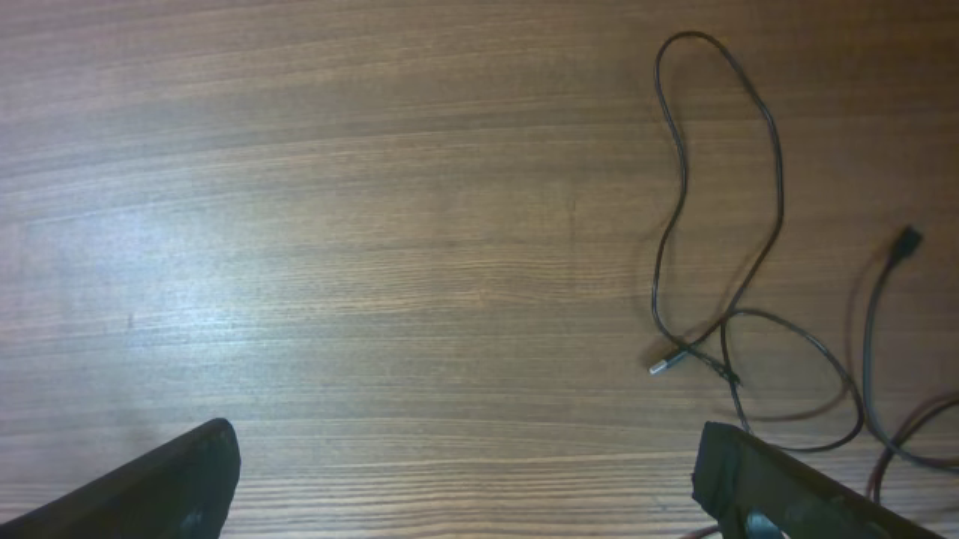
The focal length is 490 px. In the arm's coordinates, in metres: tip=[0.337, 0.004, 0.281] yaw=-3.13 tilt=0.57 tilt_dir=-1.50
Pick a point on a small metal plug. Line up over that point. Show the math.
Small metal plug: pixel (669, 361)
Going straight down, the gripper lands at: (491, 364)
Error right in the picture ≈ 0.138 m
Error up in the picture ≈ 0.002 m
Picture right, in the arm's axes = (cos(yaw), sin(yaw)) = (cos(-3.13), sin(-3.13)) = (-1.000, -0.012)
Picture up, in the arm's axes = (-sin(yaw), cos(yaw)) = (0.012, -1.000)
Move = error right × picture right + error up × picture up = 0.138 × (-1.000, -0.012) + 0.002 × (0.012, -1.000) = (-0.138, -0.004) m
Goal = tip + move = (0.337, 0.004) + (-0.138, -0.004) = (0.199, 0.000) m
Distance to move = √((-0.138)² + (-0.004)²) = 0.138 m
Lined up before the move (within 0.02 m)? 0.138 ≥ 0.02, so no
